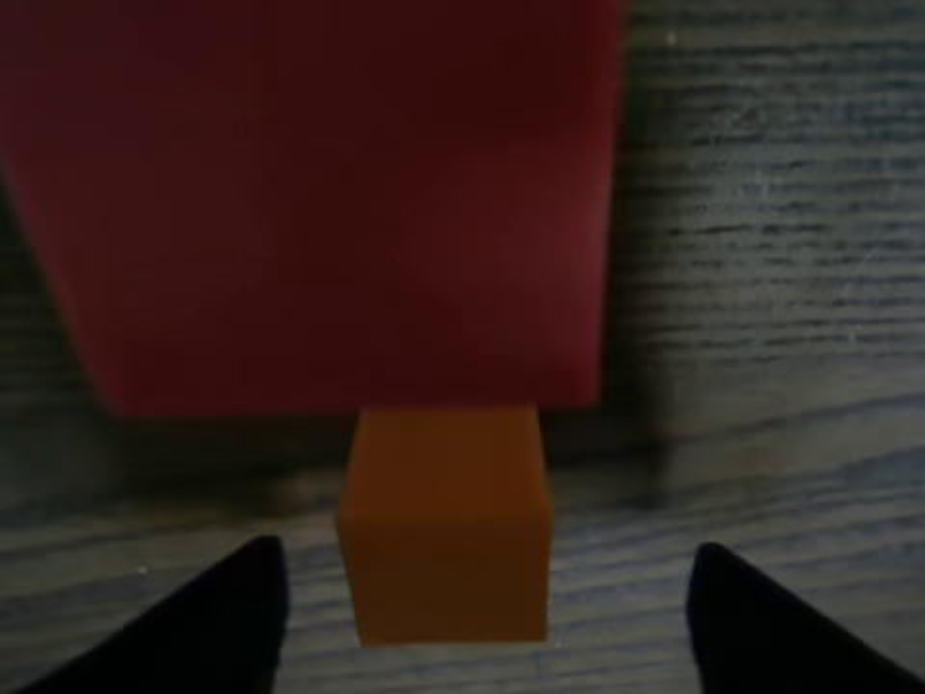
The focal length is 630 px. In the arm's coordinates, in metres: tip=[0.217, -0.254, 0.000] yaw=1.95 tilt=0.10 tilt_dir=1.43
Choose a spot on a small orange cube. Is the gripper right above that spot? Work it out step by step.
Small orange cube: pixel (446, 506)
Spot straight below the gripper: (478, 515)
Error right in the image ≈ -0.004 m
Error up in the image ≈ 0.027 m
Image right, in the arm's axes = (cos(yaw), sin(yaw)) = (cos(1.95), sin(1.95)) = (-0.370, 0.929)
Image up, in the arm's axes = (-sin(yaw), cos(yaw)) = (-0.929, -0.370)
Move = error right × image right + error up × image up = -0.004 × (-0.370, 0.929) + 0.027 × (-0.929, -0.370) = (-0.024, -0.014) m
Target = tip + move = (0.217, -0.254) + (-0.024, -0.014) = (0.193, -0.268) m
Distance to move = √((-0.024)² + (-0.014)²) = 0.028 m
Lined up (within 0.02 m)? 0.028 ≥ 0.02, so no
